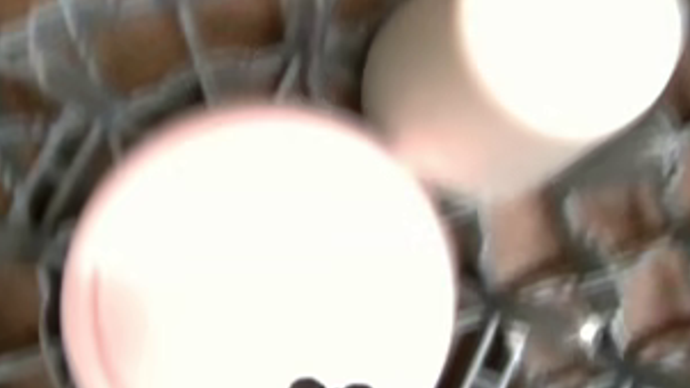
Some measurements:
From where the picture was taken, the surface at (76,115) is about 264 mm away.
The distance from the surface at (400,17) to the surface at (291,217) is 82 mm.
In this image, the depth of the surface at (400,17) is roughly 232 mm.
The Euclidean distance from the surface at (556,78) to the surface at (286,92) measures 118 mm.
